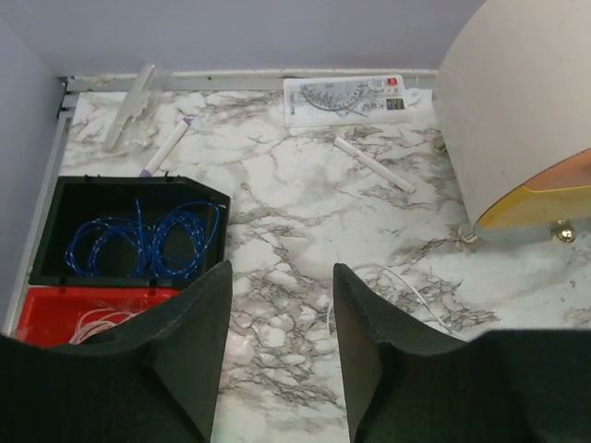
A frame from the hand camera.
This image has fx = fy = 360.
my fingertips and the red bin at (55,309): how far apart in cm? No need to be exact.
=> 33
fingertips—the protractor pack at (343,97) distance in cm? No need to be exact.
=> 43
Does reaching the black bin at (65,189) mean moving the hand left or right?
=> left
